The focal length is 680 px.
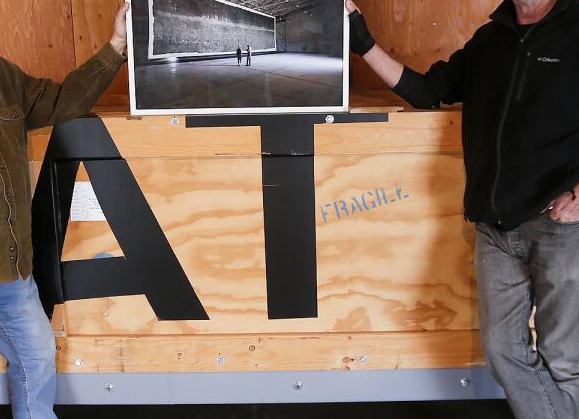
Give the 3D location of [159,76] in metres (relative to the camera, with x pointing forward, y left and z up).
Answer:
(2.27, 0.45, 0.46)

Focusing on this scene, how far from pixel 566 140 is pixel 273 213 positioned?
0.96 meters

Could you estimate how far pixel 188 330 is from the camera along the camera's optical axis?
2.47 metres

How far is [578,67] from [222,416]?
6.10ft

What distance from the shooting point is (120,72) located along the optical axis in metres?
2.86

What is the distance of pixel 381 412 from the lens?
2.84m

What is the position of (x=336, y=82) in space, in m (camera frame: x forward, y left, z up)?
(2.30, -0.16, 0.43)

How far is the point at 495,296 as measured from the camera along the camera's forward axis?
81.5 inches

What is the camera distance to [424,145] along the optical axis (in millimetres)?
2313

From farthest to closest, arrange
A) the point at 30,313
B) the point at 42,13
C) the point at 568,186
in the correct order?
the point at 42,13
the point at 30,313
the point at 568,186

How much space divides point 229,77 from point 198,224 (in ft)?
1.71

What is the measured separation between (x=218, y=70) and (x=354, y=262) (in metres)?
0.82

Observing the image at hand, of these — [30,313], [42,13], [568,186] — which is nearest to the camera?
[568,186]

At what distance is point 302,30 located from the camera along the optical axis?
7.50 feet

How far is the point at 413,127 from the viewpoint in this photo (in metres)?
2.30

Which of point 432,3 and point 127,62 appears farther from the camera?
point 432,3

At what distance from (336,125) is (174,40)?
2.05 ft

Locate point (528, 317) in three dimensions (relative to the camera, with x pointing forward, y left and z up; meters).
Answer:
(2.09, -0.71, -0.32)

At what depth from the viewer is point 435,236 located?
7.90 feet

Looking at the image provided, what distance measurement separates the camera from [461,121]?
2228 millimetres

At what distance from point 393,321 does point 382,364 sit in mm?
169

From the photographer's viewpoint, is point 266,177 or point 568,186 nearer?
point 568,186

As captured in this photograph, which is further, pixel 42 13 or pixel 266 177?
pixel 42 13
